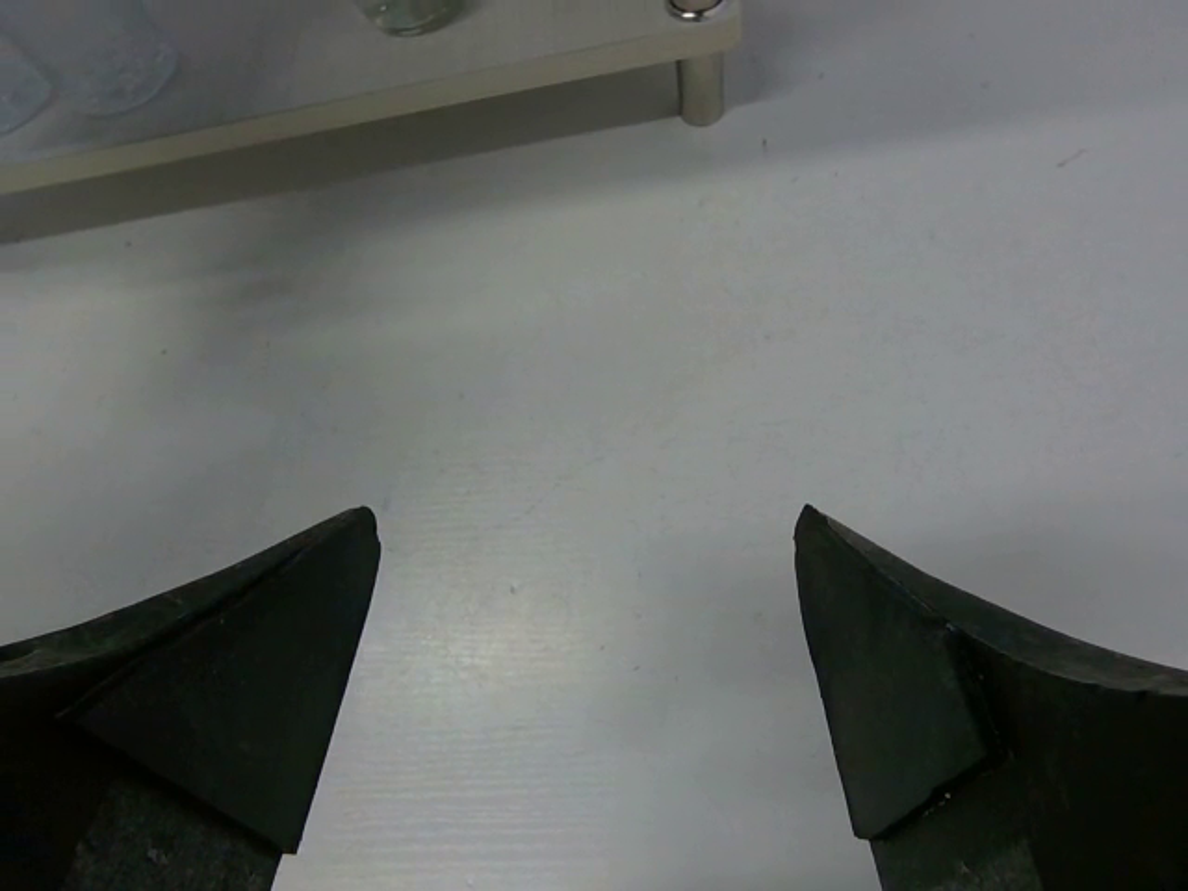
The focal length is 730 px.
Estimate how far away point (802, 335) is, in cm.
33.9
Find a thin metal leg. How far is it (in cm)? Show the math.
Location: (698, 75)
Endpoints: (700, 59), (703, 125)
Apparent size = √((703 − 700)² + (125 − 59)²) = 66 px
Actual size ≈ 3.7 cm
Depth = focal length × actual size / apparent size = 730 × 3.7 / 66 = 40.9 cm
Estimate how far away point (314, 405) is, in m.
0.36
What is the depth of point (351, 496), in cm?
33.8
